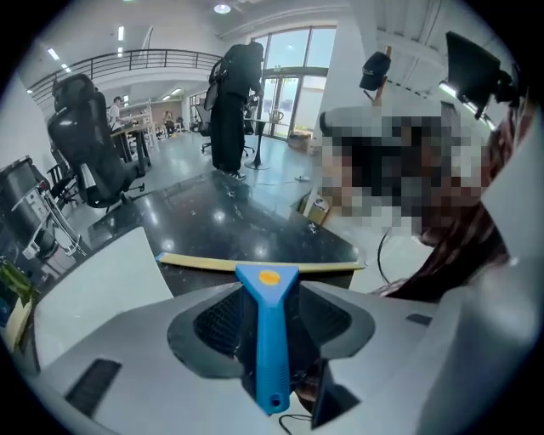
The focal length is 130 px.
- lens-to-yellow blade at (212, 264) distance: 6.8 inches
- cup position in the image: not found
